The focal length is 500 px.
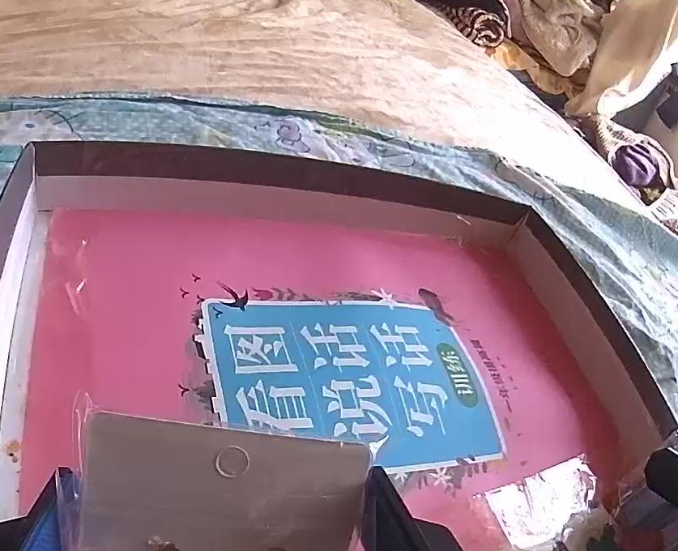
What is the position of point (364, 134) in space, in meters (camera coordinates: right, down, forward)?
(0.024, -0.113, 0.390)

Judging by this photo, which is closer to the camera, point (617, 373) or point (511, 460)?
point (511, 460)

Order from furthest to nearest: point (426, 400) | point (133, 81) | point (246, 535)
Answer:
point (133, 81) → point (426, 400) → point (246, 535)

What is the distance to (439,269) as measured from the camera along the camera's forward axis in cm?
28.5

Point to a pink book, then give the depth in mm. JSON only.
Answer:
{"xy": [296, 292], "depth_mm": 225}

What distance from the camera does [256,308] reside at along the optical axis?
209mm

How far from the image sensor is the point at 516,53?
5.006 ft

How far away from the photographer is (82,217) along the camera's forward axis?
0.695 ft

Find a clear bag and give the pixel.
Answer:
(226, 511)

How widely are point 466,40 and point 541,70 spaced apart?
2.331 feet

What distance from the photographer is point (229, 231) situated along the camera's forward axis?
0.784ft

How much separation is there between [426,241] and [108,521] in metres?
0.244

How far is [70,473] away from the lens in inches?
3.62

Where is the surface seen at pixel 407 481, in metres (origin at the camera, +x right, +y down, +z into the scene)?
(0.028, 0.073, 0.171)

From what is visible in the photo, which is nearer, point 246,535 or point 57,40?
point 246,535

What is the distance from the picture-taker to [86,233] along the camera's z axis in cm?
20.5

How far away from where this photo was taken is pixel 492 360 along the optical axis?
239mm

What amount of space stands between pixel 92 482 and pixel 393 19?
1.065 meters

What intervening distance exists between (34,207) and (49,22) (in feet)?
1.220
